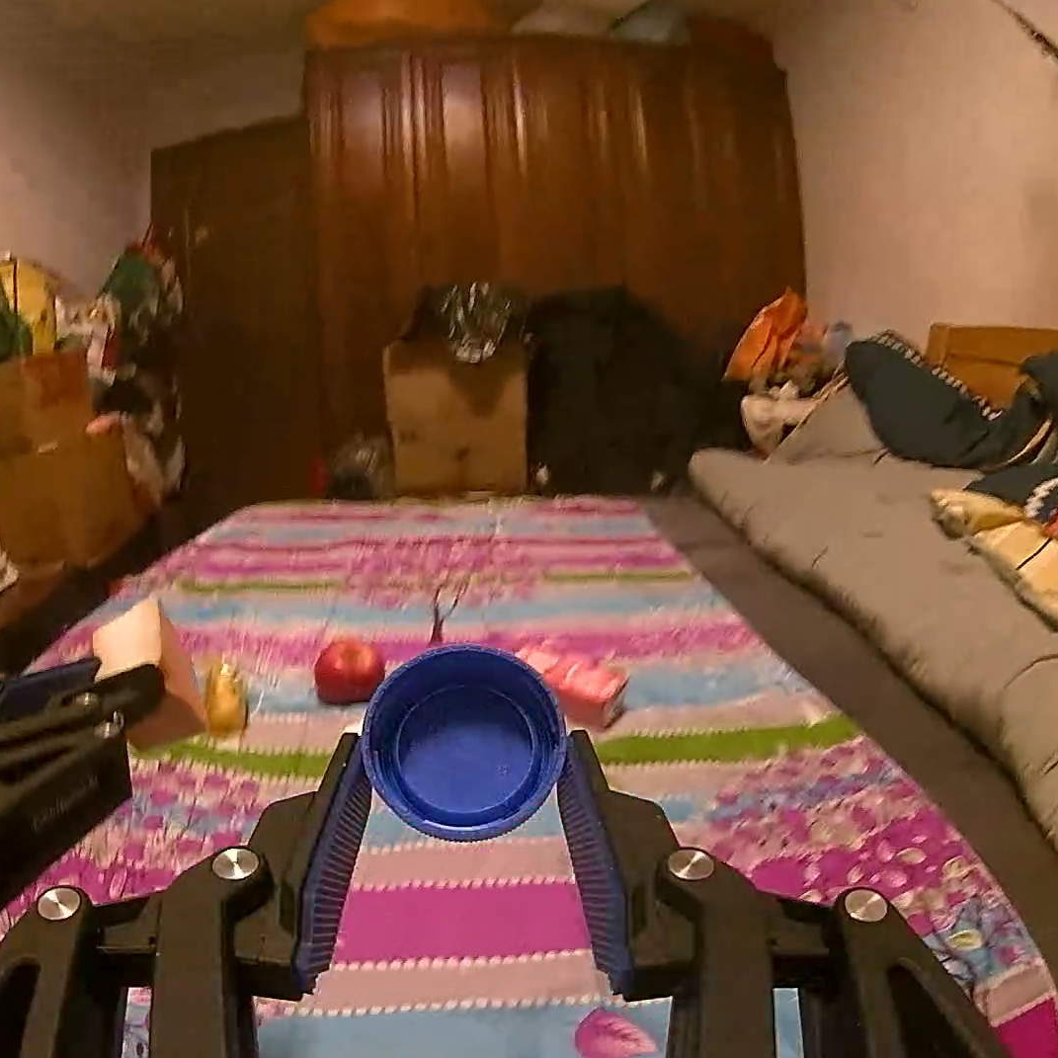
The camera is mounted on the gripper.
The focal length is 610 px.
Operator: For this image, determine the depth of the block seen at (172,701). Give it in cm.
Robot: 19.3
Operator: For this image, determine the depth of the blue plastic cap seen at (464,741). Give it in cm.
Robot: 12.7
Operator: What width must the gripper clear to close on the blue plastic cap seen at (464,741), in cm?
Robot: 4.1
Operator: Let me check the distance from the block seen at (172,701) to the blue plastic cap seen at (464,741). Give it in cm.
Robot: 12.1
